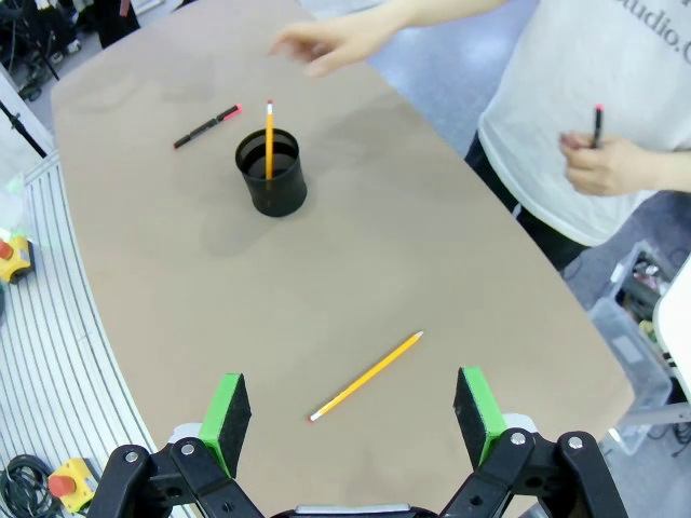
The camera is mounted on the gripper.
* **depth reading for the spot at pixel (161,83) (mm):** 659
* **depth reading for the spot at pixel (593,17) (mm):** 362
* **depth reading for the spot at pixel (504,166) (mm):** 671
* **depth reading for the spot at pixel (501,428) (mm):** 105
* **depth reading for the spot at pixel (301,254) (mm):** 532
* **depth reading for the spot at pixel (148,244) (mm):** 540
